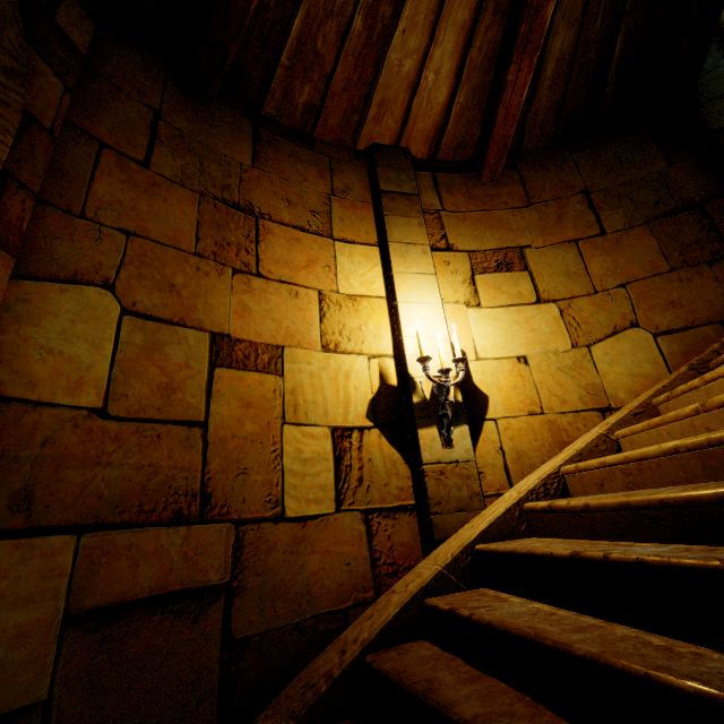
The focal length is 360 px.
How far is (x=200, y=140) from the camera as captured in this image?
322 cm

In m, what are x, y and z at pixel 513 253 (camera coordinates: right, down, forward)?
(1.70, -1.21, 4.07)

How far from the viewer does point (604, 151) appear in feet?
14.2

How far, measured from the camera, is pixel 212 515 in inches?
86.5

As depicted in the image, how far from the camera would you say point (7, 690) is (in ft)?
4.78

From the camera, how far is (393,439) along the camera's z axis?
9.88ft

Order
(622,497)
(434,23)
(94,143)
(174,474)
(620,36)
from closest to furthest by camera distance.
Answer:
1. (622,497)
2. (174,474)
3. (94,143)
4. (434,23)
5. (620,36)

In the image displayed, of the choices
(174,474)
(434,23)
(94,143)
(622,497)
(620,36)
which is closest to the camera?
(622,497)

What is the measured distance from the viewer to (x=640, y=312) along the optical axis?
3.59m

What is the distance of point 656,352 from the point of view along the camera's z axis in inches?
135

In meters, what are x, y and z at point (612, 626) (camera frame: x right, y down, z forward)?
(1.00, 1.05, 1.44)

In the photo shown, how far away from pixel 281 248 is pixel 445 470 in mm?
2405

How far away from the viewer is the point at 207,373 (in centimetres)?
250

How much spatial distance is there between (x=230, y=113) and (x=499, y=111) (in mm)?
2714

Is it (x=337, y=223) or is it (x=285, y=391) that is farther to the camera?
(x=337, y=223)

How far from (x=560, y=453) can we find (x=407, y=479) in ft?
4.29

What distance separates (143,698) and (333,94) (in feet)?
16.1

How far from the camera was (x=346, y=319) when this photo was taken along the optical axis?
11.0 ft

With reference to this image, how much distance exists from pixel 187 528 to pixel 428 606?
1.48 m

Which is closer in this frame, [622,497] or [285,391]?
[622,497]

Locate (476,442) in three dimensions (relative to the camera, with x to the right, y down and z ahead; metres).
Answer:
(1.01, 0.71, 3.18)

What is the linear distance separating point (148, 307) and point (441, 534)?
2.61 metres

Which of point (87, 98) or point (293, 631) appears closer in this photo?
point (293, 631)
